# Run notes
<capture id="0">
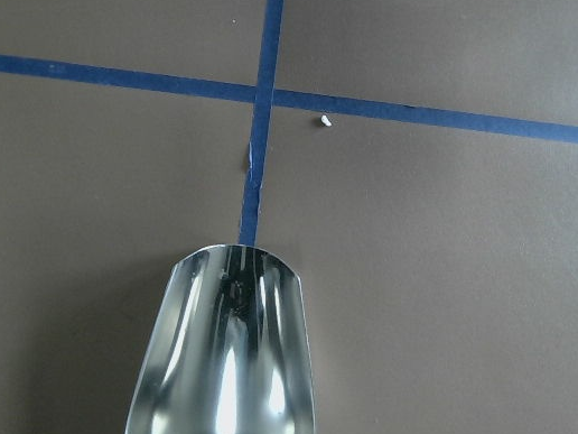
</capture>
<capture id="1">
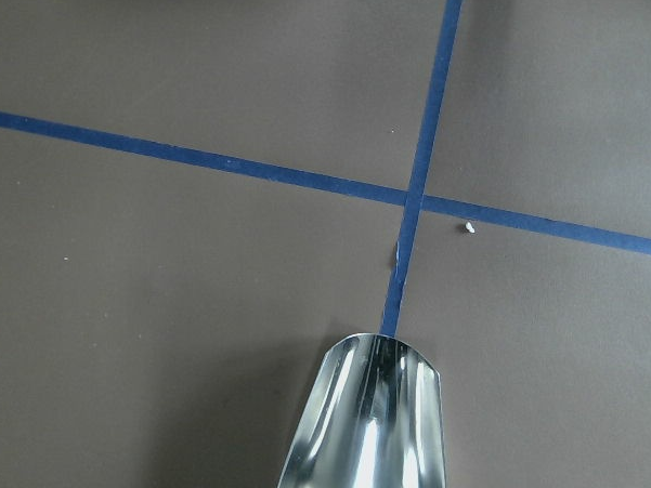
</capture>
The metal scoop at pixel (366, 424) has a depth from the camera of 0.294 meters.
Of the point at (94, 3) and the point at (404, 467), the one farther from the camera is the point at (94, 3).
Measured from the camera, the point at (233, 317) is 0.324 meters away.
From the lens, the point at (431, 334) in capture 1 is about 0.320 meters away.
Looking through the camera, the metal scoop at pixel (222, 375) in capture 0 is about 0.278 meters away.
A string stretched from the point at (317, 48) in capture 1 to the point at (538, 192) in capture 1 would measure 0.171 meters.
